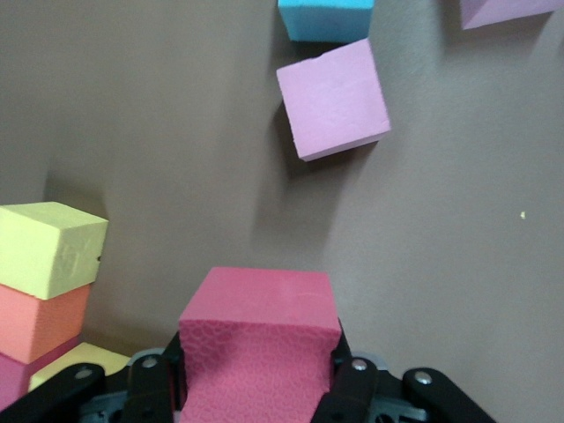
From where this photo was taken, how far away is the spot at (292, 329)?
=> 4.9 inches.
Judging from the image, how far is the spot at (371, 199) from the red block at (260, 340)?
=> Looks like 7.2 inches.
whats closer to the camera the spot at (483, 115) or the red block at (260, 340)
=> The red block at (260, 340) sits closer.
